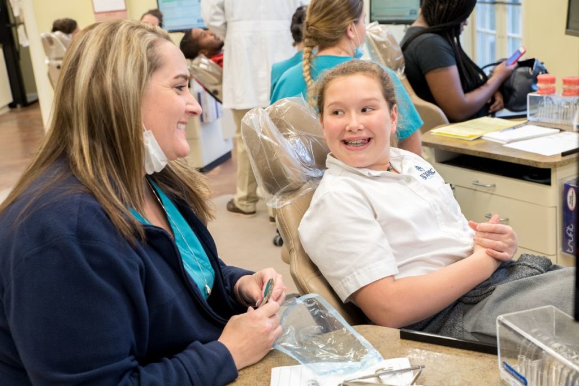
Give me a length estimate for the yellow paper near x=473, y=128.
0.9 feet
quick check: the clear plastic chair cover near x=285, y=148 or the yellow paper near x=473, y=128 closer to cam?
the clear plastic chair cover
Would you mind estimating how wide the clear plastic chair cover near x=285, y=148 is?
0.8 feet
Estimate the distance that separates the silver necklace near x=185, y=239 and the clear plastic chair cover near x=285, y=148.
1.4 feet
